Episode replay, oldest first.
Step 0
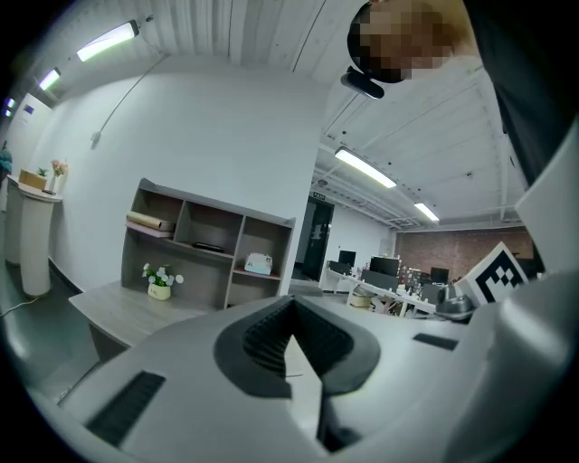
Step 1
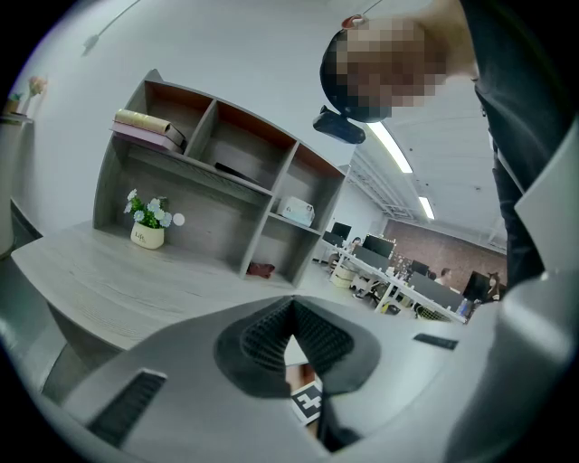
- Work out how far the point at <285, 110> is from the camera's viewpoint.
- 0.47m
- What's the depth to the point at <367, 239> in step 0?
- 4.45m
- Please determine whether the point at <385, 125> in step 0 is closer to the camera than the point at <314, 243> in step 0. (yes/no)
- Yes
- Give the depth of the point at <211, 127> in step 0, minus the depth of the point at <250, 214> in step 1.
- 0.14m
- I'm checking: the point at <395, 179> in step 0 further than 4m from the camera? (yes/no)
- No
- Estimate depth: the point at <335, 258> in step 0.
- 4.03m
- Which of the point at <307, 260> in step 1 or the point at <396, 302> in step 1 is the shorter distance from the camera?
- The point at <307, 260> in step 1
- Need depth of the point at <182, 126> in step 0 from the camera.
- 0.62m
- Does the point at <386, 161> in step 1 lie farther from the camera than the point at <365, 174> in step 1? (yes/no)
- No
